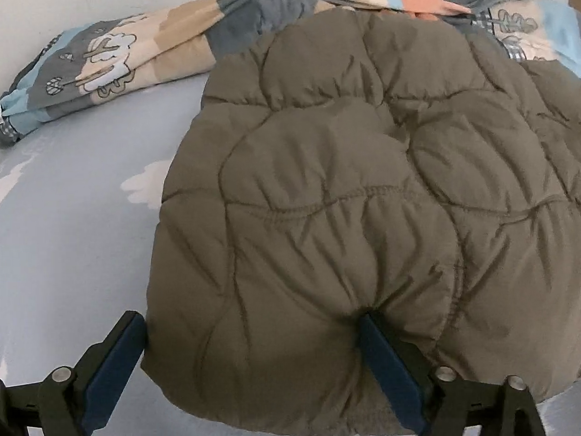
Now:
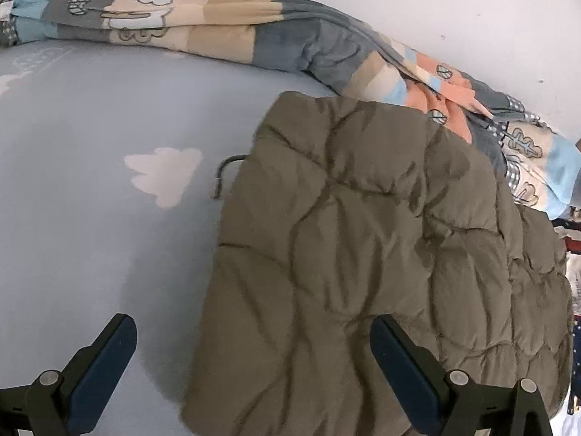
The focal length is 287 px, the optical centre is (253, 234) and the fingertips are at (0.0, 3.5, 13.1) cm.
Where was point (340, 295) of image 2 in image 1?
[284, 192]
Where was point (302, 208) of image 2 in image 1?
[234, 139]
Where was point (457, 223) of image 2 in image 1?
[431, 92]
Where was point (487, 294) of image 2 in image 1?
[500, 142]
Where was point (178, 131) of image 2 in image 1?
[164, 145]
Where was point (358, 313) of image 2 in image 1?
[319, 202]
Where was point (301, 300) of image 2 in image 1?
[232, 214]
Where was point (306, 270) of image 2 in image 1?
[236, 184]
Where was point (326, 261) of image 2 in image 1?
[259, 168]
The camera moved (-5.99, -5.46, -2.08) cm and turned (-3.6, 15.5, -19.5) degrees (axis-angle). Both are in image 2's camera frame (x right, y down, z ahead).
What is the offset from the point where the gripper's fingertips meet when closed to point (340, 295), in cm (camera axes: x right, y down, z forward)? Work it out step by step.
Same point in image 1: (284, 192)
Lens distortion: small
With the camera's turn undone = (284, 192) rotated by (3.6, -15.5, 19.5) degrees = (223, 173)
Parallax in y = 173 - 295 = -122 px
Pixels from centre = 173 - 234 = -61 px
Depth = (focal length × move down - pixels from centre × move ahead) / parallax = (287 × (-5.46) - (-61) × (-2.08)) / (-122) = (-1567.02 - 126.88) / (-122) = -1693.9 / (-122) = 13.9 cm
Right of the camera ≈ 4.4 cm
Down from the camera ≈ 3.1 cm
Offset = (right, down, depth) - fingertips = (4.4, 3.1, 13.9) - (0.0, 3.5, 13.1) = (4.4, -0.4, 0.8) cm
Between the fingers? maybe
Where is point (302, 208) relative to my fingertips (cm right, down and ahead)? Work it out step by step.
Same point in image 1: (234, 139)
Lens distortion: small
With the camera's turn undone = (234, 139) rotated by (3.6, -15.5, 19.5) degrees = (192, 100)
Parallax in x = 192 - 302 = -110 px
Pixels from centre = 192 - 253 = -61 px
Depth = (focal length × move right - pixels from centre × move ahead) / parallax = (287 × (-5.99) - (-61) × (-2.08)) / (-110) = (-1719.13 - 126.88) / (-110) = -1846.01 / (-110) = 16.8 cm
Right of the camera = (x - centre x) × depth / focal length = (302 - 253) × 16.8 / 287 = 2.9 cm
Down from the camera = (y - centre y) × depth / focal length = (208 - 234) × 16.8 / 287 = -1.5 cm
Offset = (right, down, depth) - fingertips = (2.9, -1.5, 16.8) - (0.0, 3.5, 13.1) = (2.9, -5.0, 3.7) cm
Between the fingers? no
